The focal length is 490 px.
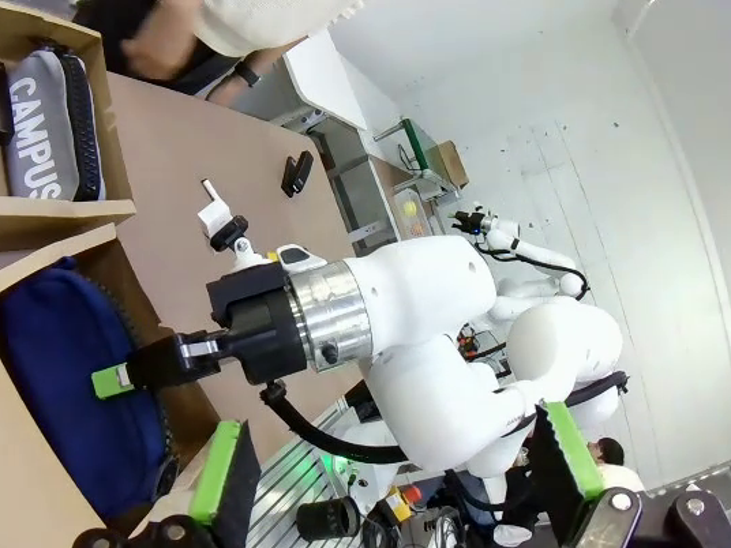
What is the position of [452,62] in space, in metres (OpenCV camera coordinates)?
(0.592, -1.469, 3.172)

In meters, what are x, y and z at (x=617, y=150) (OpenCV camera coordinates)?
(1.698, -0.854, 2.989)

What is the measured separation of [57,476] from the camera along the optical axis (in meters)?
0.287

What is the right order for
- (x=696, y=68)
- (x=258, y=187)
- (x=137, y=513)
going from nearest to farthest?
(x=137, y=513), (x=258, y=187), (x=696, y=68)

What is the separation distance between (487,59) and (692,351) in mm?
2524

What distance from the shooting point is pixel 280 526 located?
2.680ft

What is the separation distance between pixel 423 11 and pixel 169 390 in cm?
262.3

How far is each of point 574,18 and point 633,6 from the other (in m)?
0.433

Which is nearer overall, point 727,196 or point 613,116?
point 727,196

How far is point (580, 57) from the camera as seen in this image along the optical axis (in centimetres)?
298.9

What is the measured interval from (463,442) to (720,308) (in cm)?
341.3

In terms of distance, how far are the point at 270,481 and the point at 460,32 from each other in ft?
9.236

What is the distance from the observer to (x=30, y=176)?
0.402 meters

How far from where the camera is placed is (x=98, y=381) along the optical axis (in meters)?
0.351

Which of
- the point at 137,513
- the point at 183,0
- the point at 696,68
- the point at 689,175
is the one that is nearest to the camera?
the point at 137,513

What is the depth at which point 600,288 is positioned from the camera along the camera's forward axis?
3.147 meters

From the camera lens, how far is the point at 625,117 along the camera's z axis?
9.629 ft

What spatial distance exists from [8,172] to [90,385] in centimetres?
24.8

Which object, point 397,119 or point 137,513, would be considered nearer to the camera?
point 137,513

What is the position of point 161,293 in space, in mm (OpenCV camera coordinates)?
(-255, 23, 584)

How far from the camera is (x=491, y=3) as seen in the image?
2.542 metres

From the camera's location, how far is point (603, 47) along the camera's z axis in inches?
114.72

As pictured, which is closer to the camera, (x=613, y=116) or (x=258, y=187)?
(x=258, y=187)
